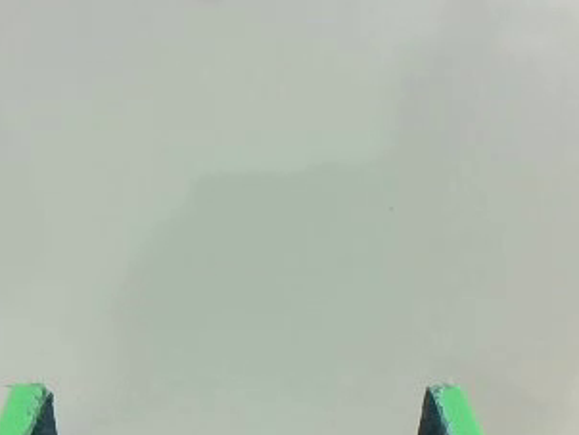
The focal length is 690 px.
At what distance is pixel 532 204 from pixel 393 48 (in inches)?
4.01

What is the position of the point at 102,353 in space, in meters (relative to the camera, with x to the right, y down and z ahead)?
(-0.077, 0.057, 0.276)

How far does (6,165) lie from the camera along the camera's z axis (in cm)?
25.1

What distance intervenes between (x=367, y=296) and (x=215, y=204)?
8.0 cm

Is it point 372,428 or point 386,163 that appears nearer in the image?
point 386,163

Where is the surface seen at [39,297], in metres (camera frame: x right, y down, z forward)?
(-0.101, 0.032, 0.264)

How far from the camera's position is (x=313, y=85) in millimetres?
277

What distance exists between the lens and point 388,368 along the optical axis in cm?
31.3

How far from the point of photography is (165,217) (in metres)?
0.272

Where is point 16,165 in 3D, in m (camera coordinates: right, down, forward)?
(-0.105, -0.020, 0.252)

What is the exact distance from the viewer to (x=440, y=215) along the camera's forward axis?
30.4 cm

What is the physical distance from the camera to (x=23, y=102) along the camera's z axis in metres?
0.248

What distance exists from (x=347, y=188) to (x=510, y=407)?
15.1 cm

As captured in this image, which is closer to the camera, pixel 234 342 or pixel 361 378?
pixel 234 342

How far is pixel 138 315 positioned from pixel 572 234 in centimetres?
21.2

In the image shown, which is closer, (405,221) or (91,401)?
(91,401)

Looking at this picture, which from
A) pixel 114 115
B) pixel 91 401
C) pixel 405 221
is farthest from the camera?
pixel 405 221

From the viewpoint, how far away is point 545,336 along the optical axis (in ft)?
1.100

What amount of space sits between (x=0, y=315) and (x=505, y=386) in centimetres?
24.4

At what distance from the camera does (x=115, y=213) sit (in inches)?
10.48

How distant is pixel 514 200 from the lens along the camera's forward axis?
1.028ft

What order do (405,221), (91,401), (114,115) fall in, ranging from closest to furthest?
1. (114,115)
2. (91,401)
3. (405,221)

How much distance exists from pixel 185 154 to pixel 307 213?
0.187 ft
